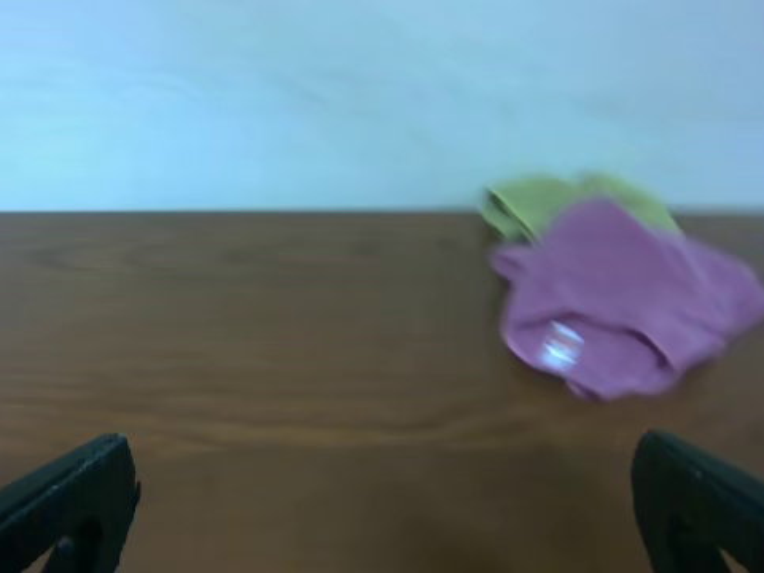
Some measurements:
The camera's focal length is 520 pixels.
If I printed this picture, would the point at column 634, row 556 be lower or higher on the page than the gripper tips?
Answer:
lower
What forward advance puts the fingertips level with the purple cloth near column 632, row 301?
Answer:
about 0.274 m
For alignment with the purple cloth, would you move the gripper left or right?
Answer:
right
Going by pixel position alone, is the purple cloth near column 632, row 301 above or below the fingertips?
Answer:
above
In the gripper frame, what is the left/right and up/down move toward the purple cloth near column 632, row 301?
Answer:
right: 0.190 m, then down: 0.100 m
